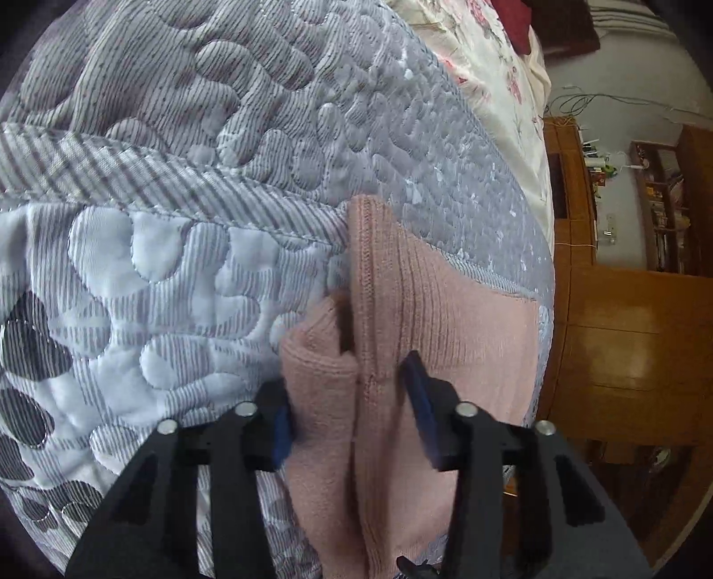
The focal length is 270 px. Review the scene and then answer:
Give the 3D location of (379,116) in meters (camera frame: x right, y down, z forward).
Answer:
(0.011, -0.092, 0.121)

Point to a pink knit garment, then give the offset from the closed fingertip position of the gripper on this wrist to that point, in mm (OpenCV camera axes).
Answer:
(445, 311), offset (51, -24, 23)

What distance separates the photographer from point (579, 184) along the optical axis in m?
1.334

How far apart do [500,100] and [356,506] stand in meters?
0.532

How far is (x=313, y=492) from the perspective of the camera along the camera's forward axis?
0.304ft

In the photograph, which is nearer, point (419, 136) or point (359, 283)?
point (359, 283)

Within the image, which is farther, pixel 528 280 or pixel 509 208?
pixel 528 280

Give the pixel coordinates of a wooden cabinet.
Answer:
[624, 334]

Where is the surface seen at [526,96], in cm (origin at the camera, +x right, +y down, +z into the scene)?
(47.0, -54.7, 50.5)

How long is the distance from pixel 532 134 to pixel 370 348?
2.352ft

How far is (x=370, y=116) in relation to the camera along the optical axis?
0.116 metres

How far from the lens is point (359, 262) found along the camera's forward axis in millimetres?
110

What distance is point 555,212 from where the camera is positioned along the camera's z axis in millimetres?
1487

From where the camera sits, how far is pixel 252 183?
0.263 feet

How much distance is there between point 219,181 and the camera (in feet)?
0.229

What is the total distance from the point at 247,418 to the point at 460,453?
0.209ft

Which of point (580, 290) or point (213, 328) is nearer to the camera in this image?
point (213, 328)

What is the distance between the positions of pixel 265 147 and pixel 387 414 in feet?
0.382

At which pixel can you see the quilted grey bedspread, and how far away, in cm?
[178,276], 6.5 cm

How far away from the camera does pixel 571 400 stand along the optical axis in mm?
1274
